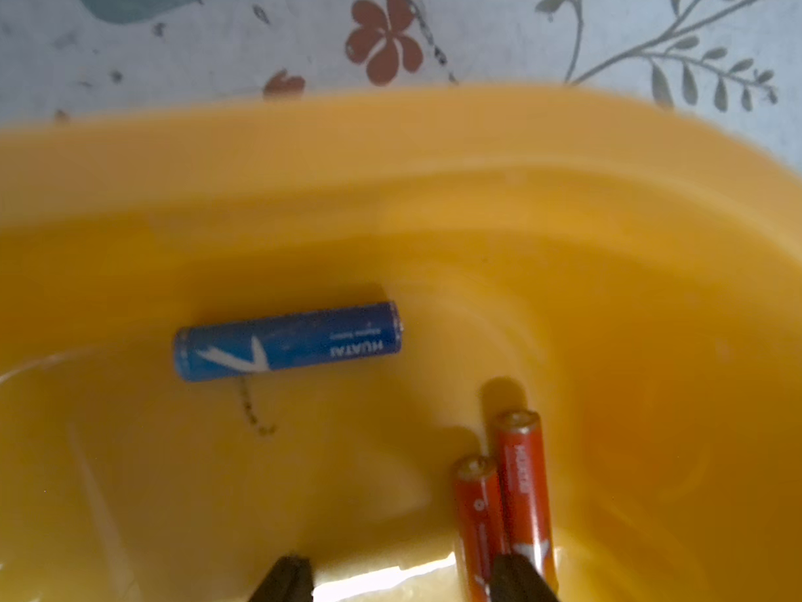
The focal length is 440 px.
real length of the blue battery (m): 0.042
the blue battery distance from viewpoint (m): 0.082
